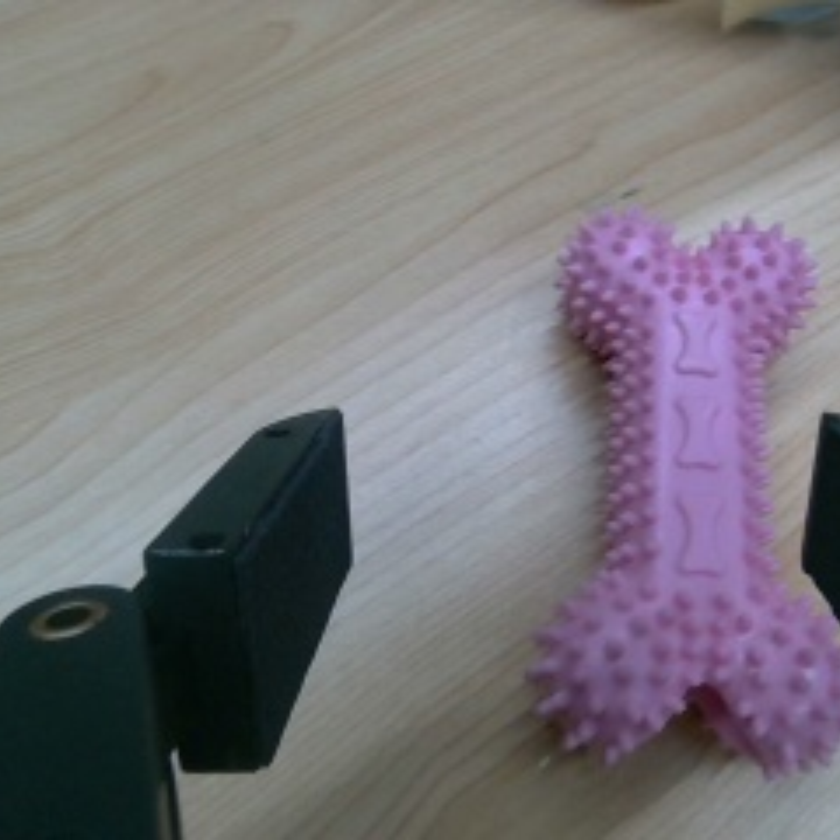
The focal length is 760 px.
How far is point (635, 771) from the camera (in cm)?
14.7
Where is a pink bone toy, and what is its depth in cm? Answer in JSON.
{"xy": [687, 509], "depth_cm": 13.9}
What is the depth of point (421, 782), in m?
0.145
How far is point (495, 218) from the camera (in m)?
0.205
